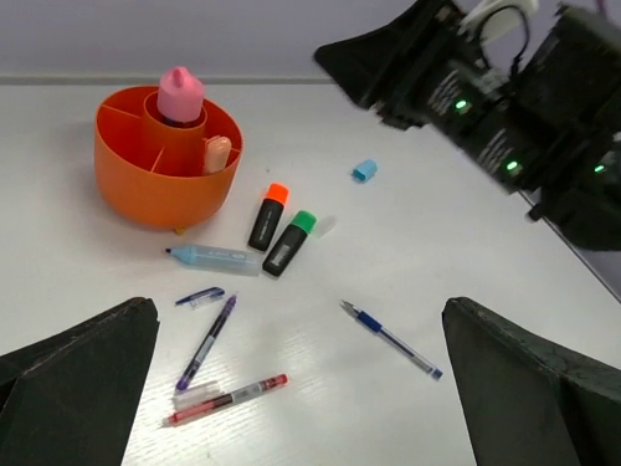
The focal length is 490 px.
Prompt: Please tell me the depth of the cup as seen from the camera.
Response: 0.46 metres.

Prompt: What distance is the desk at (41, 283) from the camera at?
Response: 0.44 metres.

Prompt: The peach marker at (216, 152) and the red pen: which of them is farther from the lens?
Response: The peach marker.

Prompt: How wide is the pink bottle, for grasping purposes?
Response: 0.04 metres.

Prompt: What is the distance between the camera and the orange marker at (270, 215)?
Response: 0.58 metres.

